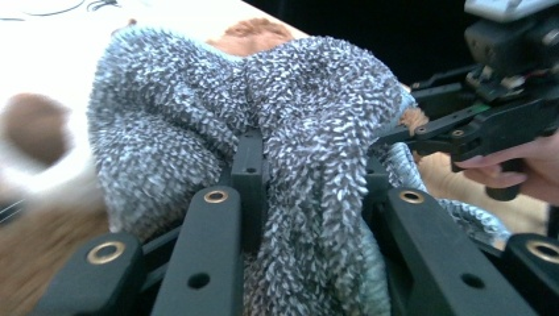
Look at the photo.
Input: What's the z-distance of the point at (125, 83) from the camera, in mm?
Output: The estimated depth of the point at (125, 83) from the camera is 93 mm.
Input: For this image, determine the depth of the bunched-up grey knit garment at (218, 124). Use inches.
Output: From the lens, the bunched-up grey knit garment at (218, 124) is about 3.8 in away.
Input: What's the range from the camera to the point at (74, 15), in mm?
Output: In this image, the depth of the point at (74, 15) is roughly 388 mm.
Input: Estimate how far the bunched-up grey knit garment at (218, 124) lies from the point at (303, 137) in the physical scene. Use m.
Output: distance from the point at (303, 137) to the bunched-up grey knit garment at (218, 124) is roughly 0.032 m
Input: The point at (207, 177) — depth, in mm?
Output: The estimated depth of the point at (207, 177) from the camera is 91 mm.
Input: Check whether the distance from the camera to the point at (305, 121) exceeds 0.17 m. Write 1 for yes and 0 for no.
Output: 0
